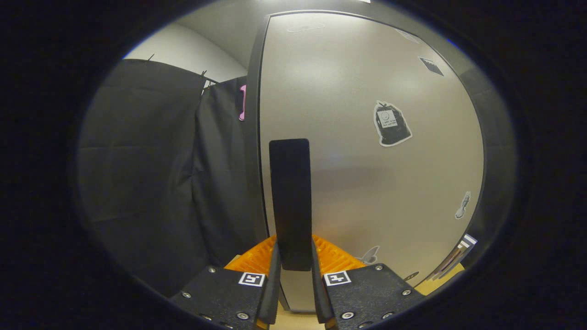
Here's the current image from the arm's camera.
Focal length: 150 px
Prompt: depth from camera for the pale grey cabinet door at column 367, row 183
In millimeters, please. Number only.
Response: 128

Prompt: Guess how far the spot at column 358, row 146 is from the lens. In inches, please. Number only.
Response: 5

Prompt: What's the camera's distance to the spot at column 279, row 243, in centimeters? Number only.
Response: 11

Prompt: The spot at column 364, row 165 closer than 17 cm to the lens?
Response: Yep.

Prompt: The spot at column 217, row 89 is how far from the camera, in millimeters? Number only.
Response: 832

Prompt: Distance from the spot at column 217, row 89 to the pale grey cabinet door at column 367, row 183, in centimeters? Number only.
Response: 119

